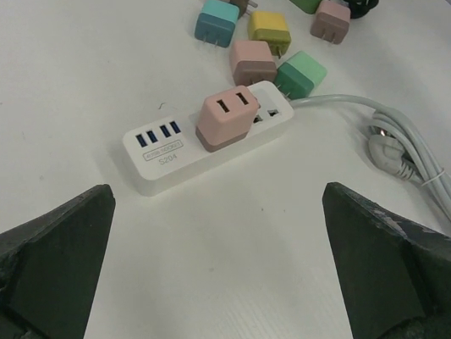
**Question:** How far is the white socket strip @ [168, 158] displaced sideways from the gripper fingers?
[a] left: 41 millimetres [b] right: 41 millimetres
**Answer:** a

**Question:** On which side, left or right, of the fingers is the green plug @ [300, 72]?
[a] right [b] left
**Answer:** a

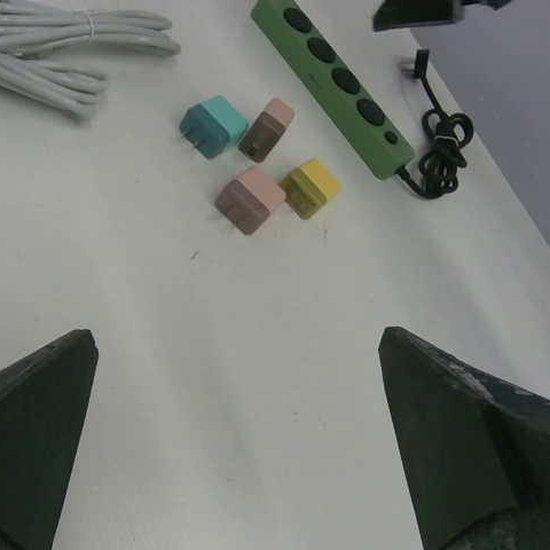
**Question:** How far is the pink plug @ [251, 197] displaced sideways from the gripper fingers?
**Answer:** Right: 9 millimetres

